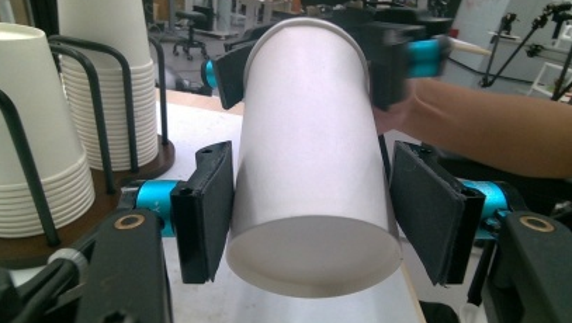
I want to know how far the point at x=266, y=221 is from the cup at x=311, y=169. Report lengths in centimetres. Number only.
1.9

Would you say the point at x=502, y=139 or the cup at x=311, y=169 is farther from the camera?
point at x=502, y=139

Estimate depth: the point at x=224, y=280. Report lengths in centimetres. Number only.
22.2

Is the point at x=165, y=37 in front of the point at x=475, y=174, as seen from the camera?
no

